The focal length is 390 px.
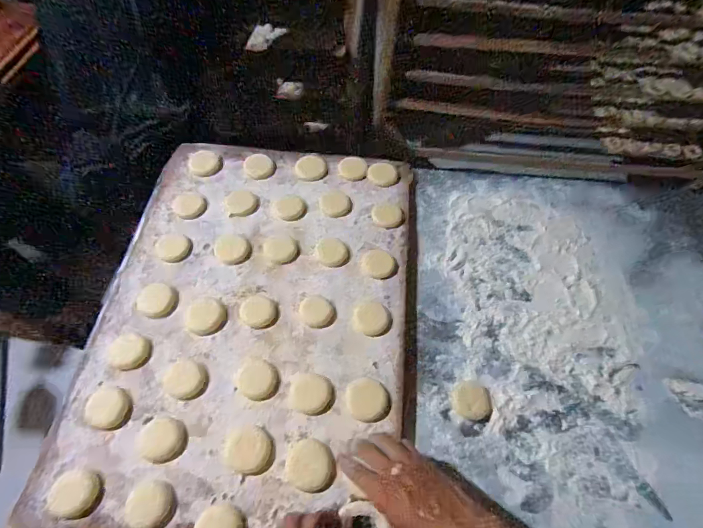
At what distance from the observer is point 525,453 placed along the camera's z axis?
1.593ft

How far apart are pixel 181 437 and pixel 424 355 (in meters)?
0.327

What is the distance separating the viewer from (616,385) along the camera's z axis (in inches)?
20.72

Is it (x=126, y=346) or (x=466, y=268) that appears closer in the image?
(x=126, y=346)

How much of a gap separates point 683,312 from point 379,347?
470 mm

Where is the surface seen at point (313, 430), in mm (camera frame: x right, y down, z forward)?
(-47, 204, 476)

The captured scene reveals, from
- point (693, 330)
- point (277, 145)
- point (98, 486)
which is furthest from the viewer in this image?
point (277, 145)

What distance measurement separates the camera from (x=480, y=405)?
20.20 inches

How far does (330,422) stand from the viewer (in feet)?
1.580

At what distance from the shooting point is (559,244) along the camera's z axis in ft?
2.118

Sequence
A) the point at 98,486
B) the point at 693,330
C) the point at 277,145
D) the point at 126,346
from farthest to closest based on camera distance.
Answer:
1. the point at 277,145
2. the point at 693,330
3. the point at 126,346
4. the point at 98,486

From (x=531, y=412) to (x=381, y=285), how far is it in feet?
0.851

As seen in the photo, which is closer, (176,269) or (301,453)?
(301,453)

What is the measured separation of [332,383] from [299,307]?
0.119 metres

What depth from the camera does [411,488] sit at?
36.8 cm

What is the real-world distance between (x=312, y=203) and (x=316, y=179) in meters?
0.053

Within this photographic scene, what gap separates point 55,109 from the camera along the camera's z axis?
1.897 feet

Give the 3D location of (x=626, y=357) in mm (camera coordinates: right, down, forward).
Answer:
(390, 132, 551)

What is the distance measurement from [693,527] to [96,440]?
2.321 feet

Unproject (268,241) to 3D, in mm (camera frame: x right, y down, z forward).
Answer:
(-130, -35, 612)

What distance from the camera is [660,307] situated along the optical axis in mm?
595

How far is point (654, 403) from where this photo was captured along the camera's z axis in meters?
0.515

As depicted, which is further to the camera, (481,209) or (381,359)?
(481,209)
